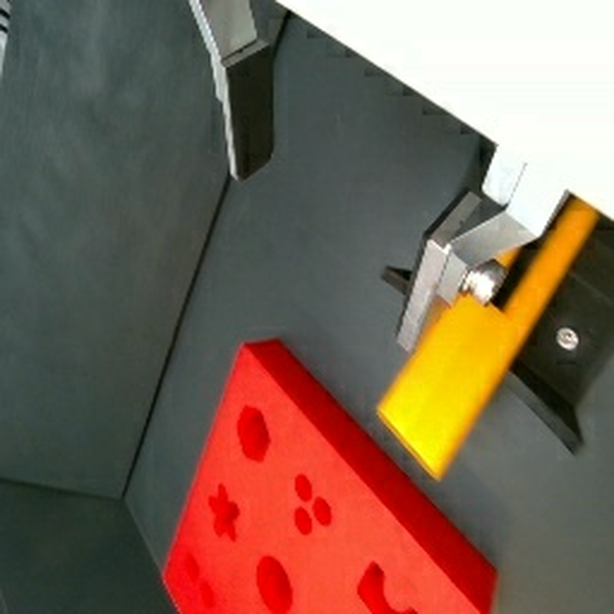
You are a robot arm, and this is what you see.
(1) Which has the larger distance to the camera, the surface at (x=101, y=596) or the surface at (x=572, y=250)?
A. the surface at (x=101, y=596) B. the surface at (x=572, y=250)
Solution: A
(2) Along the viewing direction, how far away is the surface at (x=118, y=116)?
A. 12.7 cm B. 35.6 cm C. 17.9 cm D. 25.2 cm
Solution: B
(3) Camera distance of the surface at (x=360, y=533)?
A. 26.8 cm B. 10.8 cm C. 17.0 cm
Solution: A
(4) Which has more distance from the camera: the surface at (x=399, y=109) or the surface at (x=125, y=480)?
A. the surface at (x=125, y=480) B. the surface at (x=399, y=109)
Solution: A
(5) Along the viewing direction, how far away is the surface at (x=226, y=476)?
A. 16.6 cm B. 34.1 cm
Solution: B
(6) Judging from the image, how far is the surface at (x=118, y=116) from the surface at (x=125, y=480)?
A. 35.7 cm B. 73.9 cm
Solution: A
(7) Estimate how far the surface at (x=360, y=533) lies from the surface at (x=101, y=596) in the physical scene.
A. 35.6 cm B. 16.5 cm C. 11.3 cm D. 24.3 cm
Solution: A
